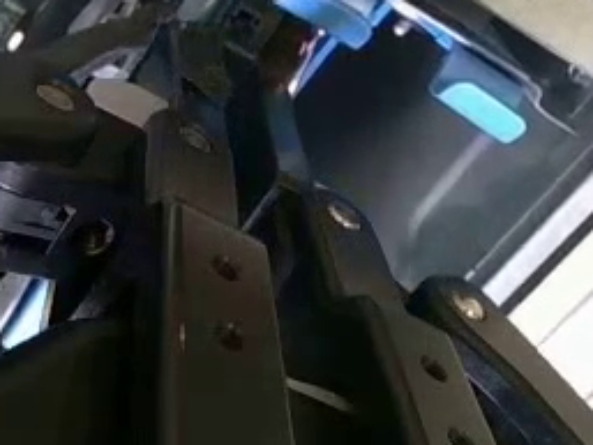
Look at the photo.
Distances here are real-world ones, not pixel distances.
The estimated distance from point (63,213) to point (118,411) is 33 mm.
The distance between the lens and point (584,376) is 411 mm.
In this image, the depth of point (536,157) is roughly 176 mm.
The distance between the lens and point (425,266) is 197 mm.
